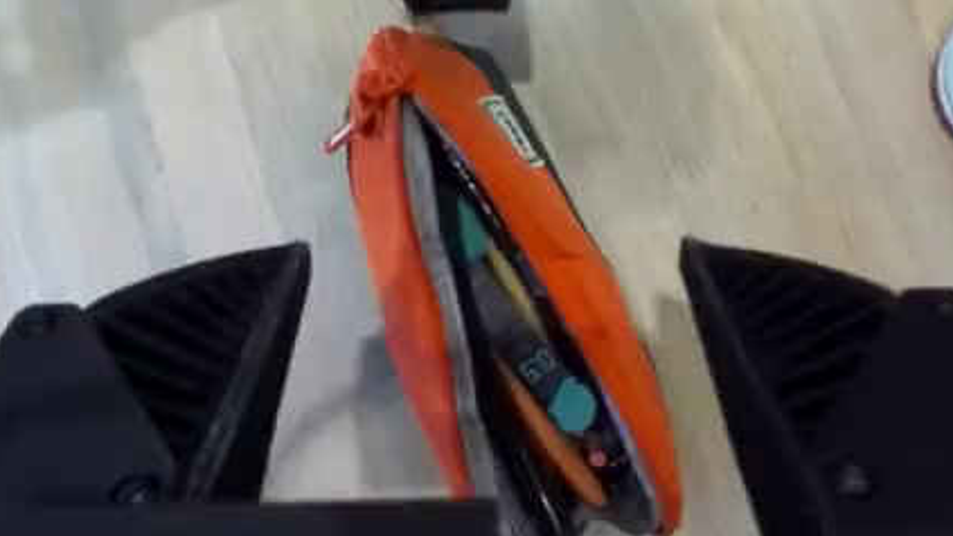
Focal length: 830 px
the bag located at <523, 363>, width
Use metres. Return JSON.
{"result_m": 0.085}
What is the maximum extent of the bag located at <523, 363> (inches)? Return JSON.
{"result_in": 8.4}
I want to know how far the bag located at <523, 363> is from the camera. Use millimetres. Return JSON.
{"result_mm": 344}
